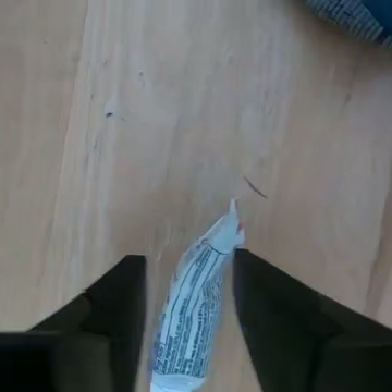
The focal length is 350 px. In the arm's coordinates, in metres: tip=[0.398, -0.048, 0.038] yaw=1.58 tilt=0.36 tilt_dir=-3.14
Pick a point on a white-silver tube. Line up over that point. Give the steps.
White-silver tube: at (187, 310)
Where the gripper would land: (179, 245)
Error right in the image ≈ 0.002 m
Error up in the image ≈ -0.022 m
Image right, in the arm's axes = (cos(yaw), sin(yaw)) = (cos(1.58), sin(1.58)) = (-0.009, 1.000)
Image up, in the arm's axes = (-sin(yaw), cos(yaw)) = (-1.000, -0.009)
Move = error right · image right + error up · image up = 0.002 · (-0.009, 1.000) + (-0.022) · (-1.000, -0.009) = (0.022, 0.002) m
Goal = tip + move = (0.398, -0.048) + (0.022, 0.002) = (0.420, -0.046) m
Length of the move = √(0.022² + 0.002²) = 0.022 m
Already lined up (within 0.02 m)? 0.022 ≥ 0.02, so no
